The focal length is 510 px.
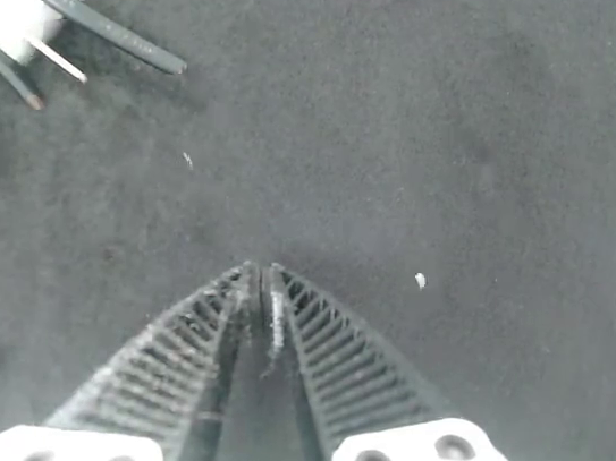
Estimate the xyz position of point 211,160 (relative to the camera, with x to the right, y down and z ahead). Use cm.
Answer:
(-2.5, -1.8, 13.4)

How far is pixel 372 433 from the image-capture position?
0.280ft

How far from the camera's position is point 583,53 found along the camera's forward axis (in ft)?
0.511

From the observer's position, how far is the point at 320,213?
139 mm

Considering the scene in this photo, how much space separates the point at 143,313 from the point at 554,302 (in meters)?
0.116

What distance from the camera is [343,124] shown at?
141 millimetres

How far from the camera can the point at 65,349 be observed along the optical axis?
0.417ft

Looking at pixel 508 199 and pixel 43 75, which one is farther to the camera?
pixel 508 199

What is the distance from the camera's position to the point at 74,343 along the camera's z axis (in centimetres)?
12.8

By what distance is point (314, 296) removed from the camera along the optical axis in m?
0.121

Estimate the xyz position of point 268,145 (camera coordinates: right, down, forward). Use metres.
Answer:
(-0.011, -0.023, 0.136)

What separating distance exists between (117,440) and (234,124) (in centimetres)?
8.2

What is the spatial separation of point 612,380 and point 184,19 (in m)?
0.161

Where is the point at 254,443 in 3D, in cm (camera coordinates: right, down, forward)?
(-1.4, 5.6, 13.5)

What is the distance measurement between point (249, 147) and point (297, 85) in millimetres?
22

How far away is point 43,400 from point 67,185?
0.172 feet

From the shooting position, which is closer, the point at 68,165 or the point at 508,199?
the point at 68,165

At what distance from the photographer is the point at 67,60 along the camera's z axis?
0.127 m

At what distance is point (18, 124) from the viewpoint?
12.4 centimetres
